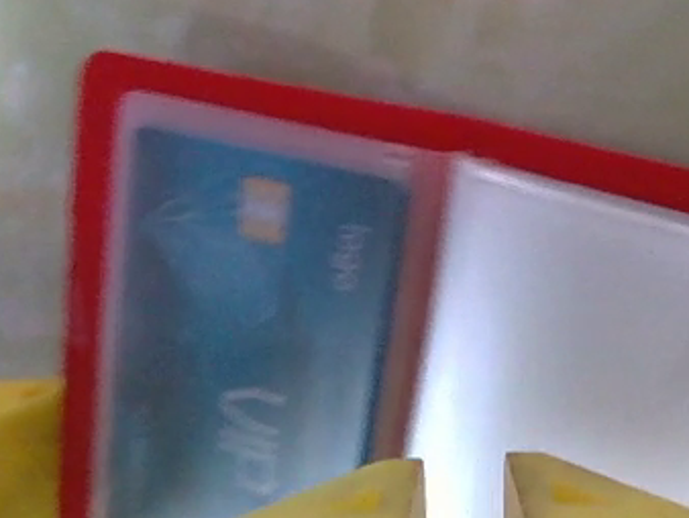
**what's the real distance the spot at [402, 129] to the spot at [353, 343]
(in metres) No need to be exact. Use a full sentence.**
The direct distance between the spot at [402, 129] and the spot at [353, 343] works out to 0.04 meters.

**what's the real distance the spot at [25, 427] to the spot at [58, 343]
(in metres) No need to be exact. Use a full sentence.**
The direct distance between the spot at [25, 427] and the spot at [58, 343] works out to 0.03 meters.

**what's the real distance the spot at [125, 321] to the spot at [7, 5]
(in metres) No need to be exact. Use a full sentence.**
The direct distance between the spot at [125, 321] and the spot at [7, 5] works out to 0.09 meters.

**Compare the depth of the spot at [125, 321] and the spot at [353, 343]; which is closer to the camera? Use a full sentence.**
Between the spot at [125, 321] and the spot at [353, 343], the lens is nearest to the spot at [353, 343].

